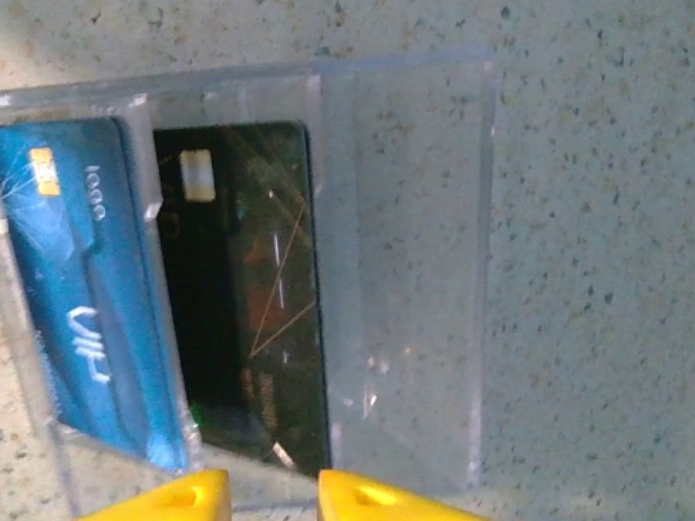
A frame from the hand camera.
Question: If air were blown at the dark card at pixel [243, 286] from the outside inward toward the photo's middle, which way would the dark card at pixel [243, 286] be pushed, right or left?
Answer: Right.

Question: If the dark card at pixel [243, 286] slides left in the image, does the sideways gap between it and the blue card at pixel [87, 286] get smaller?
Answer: Yes.

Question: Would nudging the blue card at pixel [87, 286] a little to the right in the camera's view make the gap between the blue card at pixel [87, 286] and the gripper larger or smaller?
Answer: Smaller.

